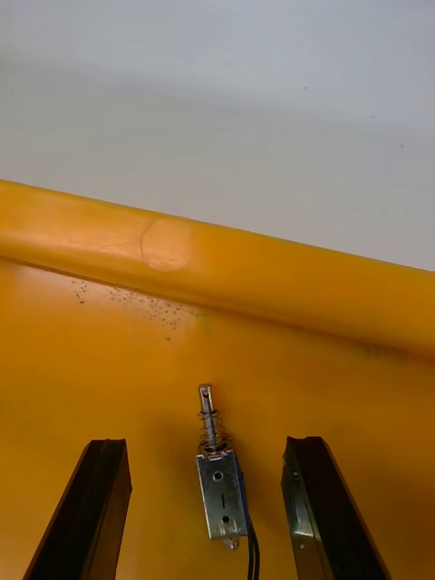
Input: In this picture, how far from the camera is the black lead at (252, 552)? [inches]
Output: 5.3
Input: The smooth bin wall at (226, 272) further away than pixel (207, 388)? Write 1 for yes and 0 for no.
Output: 0
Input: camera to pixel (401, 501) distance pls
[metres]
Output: 0.133
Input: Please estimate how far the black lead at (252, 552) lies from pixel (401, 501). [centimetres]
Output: 6.0
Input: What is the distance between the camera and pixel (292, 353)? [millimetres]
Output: 140
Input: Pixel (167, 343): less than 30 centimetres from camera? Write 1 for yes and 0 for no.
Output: 1
